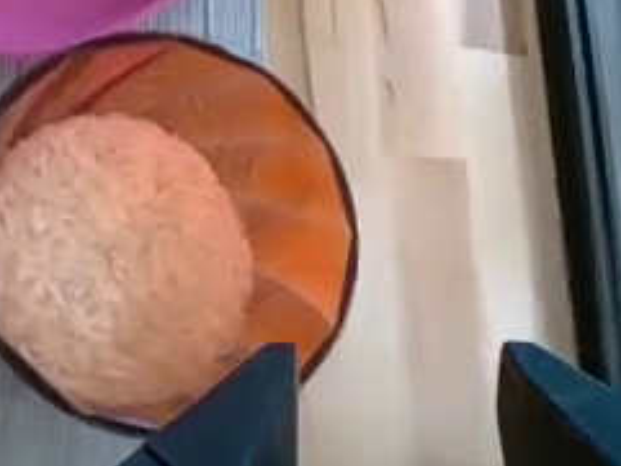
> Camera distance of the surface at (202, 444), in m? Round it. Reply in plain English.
From where the picture was taken, the surface at (202, 444) is about 0.07 meters away.
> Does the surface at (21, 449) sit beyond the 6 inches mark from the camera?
yep
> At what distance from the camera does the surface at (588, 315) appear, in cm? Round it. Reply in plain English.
The surface at (588, 315) has a depth from the camera of 38 centimeters.
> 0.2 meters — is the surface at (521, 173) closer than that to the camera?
nope
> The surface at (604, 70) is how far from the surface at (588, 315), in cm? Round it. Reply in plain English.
The direct distance between the surface at (588, 315) and the surface at (604, 70) works out to 12 centimeters.
